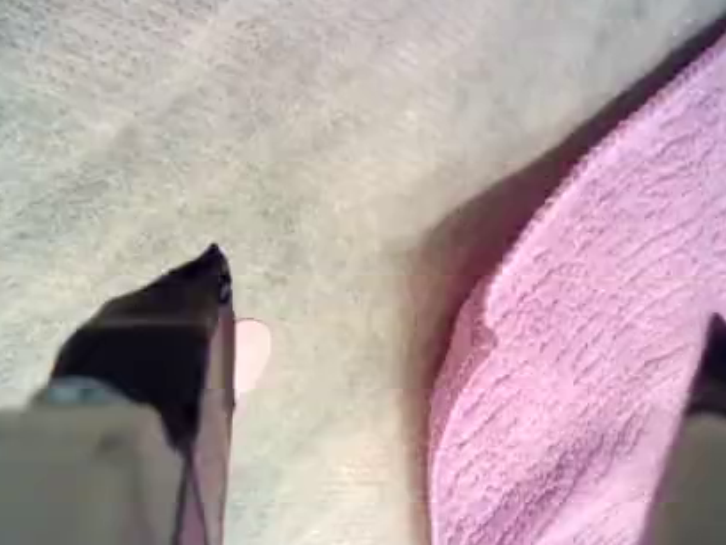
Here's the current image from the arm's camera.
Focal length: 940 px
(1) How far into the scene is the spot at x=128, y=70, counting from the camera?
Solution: roughly 99 millimeters
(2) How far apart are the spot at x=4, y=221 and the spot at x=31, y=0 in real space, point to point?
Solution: roughly 21 millimeters
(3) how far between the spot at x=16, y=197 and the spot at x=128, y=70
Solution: roughly 18 millimeters
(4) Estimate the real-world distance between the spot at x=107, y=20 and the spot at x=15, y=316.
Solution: roughly 32 millimeters
